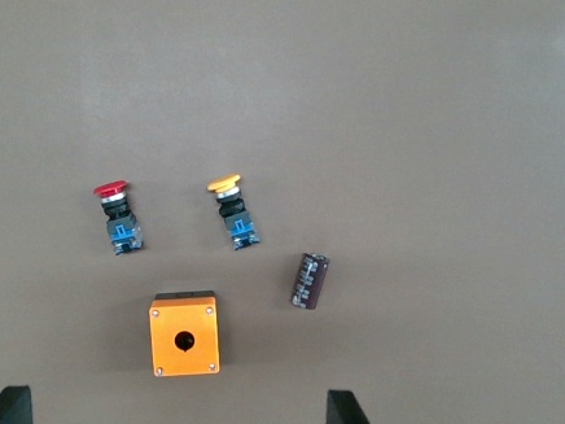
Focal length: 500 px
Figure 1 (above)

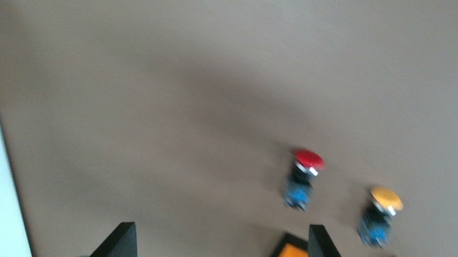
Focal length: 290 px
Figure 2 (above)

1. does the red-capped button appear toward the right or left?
Right
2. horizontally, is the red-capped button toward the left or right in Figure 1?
Left
